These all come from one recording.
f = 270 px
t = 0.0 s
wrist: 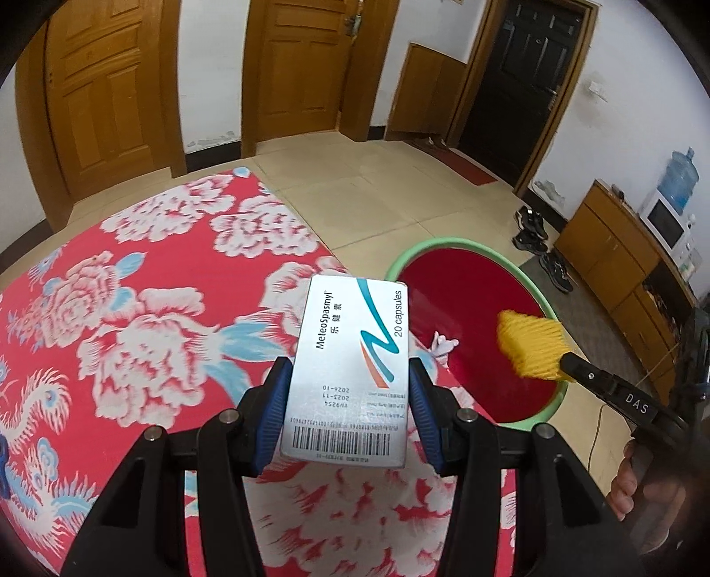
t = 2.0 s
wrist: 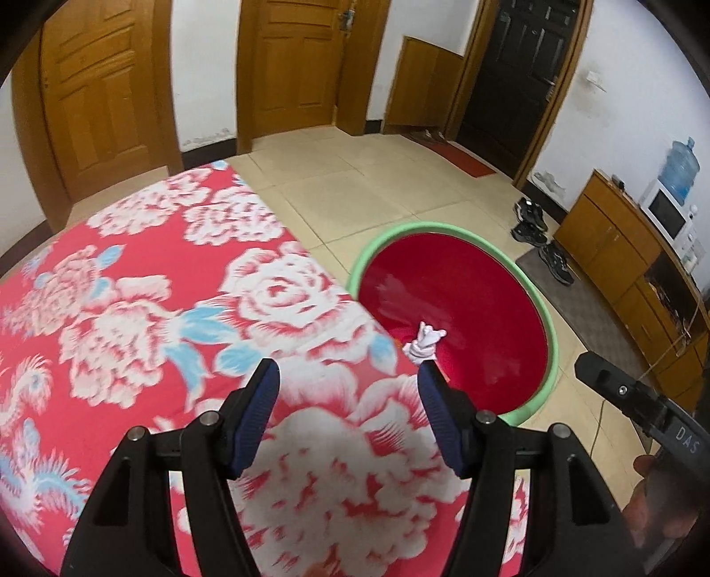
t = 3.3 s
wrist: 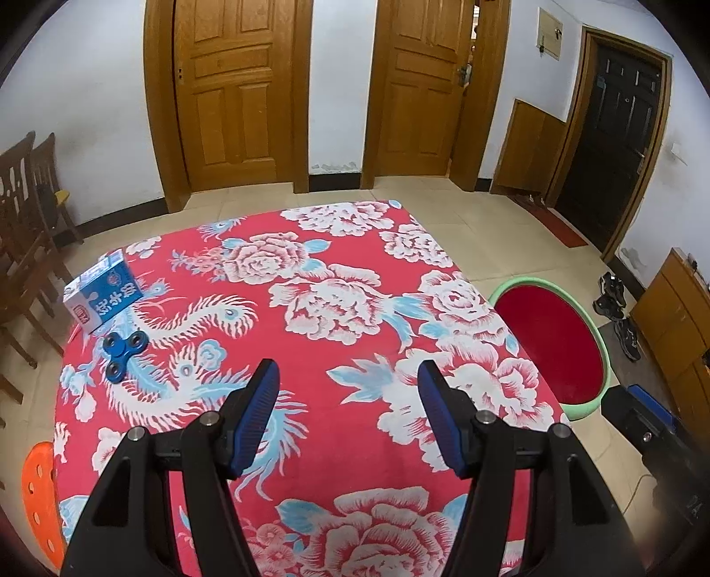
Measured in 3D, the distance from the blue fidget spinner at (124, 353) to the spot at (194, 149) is 1.9 m.
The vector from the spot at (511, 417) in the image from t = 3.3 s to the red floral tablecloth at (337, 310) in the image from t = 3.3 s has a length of 0.2 m.
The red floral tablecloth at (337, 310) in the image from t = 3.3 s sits 0.3 m from the camera.
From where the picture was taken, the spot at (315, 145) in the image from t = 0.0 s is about 1.7 m away.
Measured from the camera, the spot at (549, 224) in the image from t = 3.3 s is 1.8 m away.
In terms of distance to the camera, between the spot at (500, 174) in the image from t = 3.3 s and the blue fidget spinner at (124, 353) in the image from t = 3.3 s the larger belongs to the spot at (500, 174) in the image from t = 3.3 s.
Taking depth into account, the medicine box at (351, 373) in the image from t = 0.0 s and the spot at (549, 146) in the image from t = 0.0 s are 2.4 m apart.
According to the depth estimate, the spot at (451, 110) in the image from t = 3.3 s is 1.7 m from the camera.
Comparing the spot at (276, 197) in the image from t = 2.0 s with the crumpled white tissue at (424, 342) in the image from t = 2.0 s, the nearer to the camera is the crumpled white tissue at (424, 342) in the image from t = 2.0 s.
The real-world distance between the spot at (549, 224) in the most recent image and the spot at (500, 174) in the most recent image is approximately 0.6 m.
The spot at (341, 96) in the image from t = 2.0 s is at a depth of 1.7 m.
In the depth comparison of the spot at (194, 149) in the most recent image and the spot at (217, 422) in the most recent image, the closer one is the spot at (217, 422) in the most recent image.
